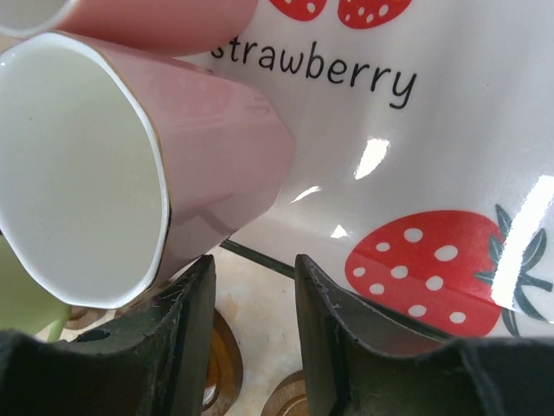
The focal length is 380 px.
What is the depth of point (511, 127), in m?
0.152
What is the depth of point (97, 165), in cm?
15.7
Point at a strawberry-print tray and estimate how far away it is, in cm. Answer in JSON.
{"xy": [452, 101], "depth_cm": 16.0}
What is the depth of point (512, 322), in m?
0.165
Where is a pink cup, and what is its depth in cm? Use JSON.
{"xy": [164, 26], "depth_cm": 14.6}
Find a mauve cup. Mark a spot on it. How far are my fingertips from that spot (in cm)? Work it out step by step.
Where the fingertips would meet: pixel (255, 262), depth: about 14.9 cm
Mauve cup: pixel (80, 117), depth: about 14.5 cm
Forward = object depth - fingertip depth = 14.5 - 14.9 = -0.4 cm
Right of the fingertips: about -6.8 cm
Down from the fingertips: about -5.7 cm
Distance = sqrt(forward^2 + right^2 + down^2) = sqrt((-0.4)^2 + (-6.8)^2 + (-5.7)^2) = 8.9 cm
